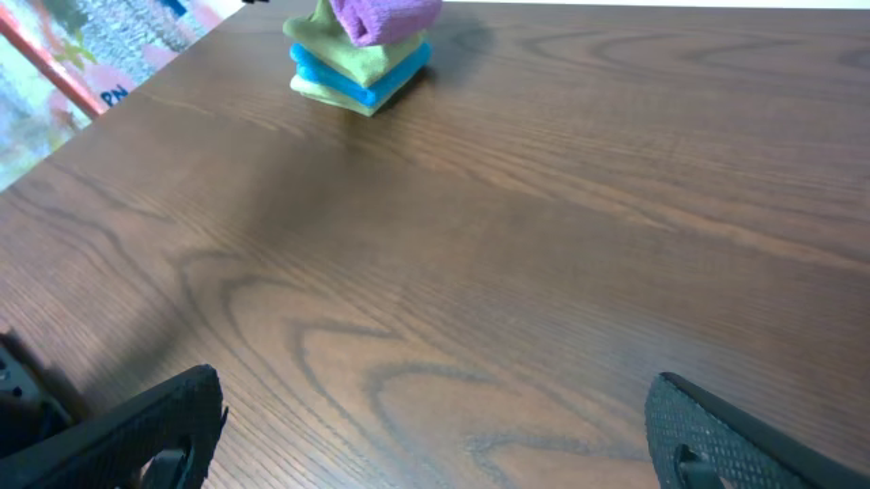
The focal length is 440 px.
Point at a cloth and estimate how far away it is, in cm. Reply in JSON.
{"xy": [363, 63], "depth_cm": 52.0}
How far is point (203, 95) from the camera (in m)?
0.744
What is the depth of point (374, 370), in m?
0.361
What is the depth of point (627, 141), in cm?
43.6
